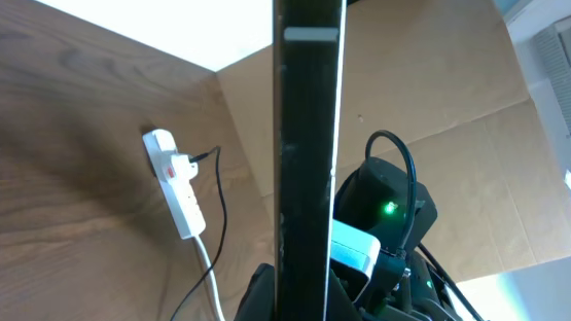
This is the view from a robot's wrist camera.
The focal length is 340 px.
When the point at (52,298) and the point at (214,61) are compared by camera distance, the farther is the point at (214,61).
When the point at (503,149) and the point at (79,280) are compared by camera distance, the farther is the point at (503,149).
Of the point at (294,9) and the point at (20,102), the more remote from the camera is the point at (20,102).
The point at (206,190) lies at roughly seven hundred fifty-one millimetres from the camera.
